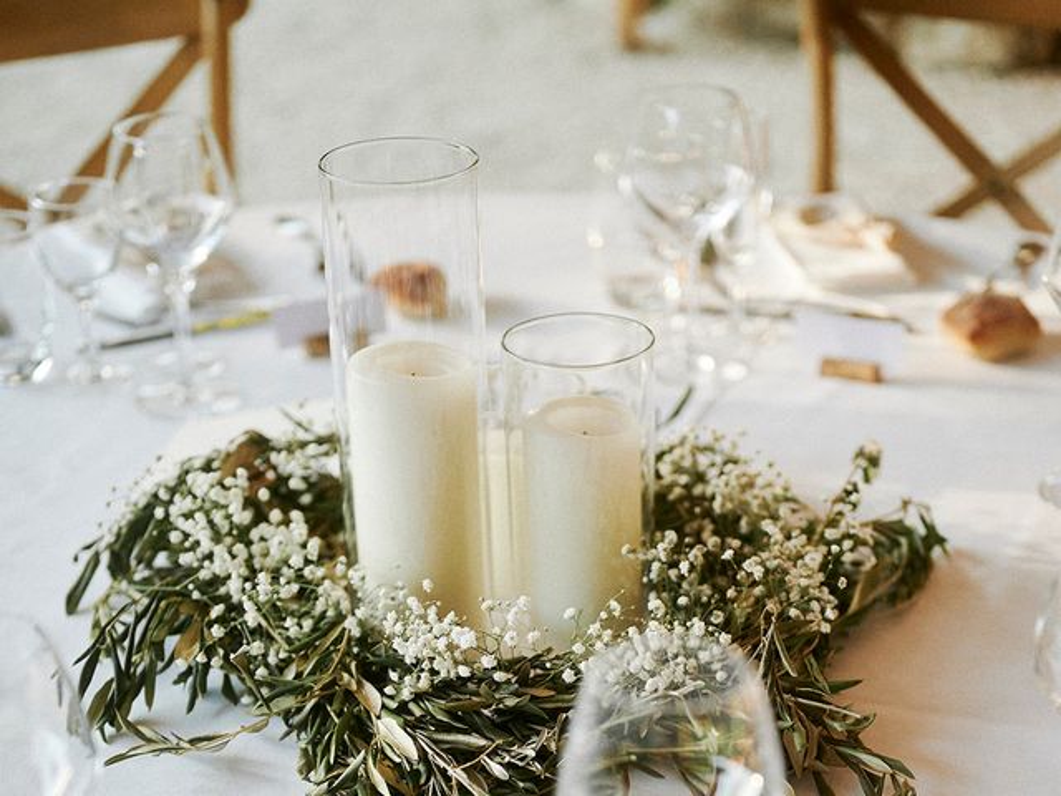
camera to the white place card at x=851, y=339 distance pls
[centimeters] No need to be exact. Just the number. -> 148
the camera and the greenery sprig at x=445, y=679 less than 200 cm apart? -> yes
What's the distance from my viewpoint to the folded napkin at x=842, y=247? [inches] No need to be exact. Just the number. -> 65
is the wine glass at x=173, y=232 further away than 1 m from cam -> yes
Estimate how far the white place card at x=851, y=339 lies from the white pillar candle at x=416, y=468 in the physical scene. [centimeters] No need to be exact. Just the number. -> 48
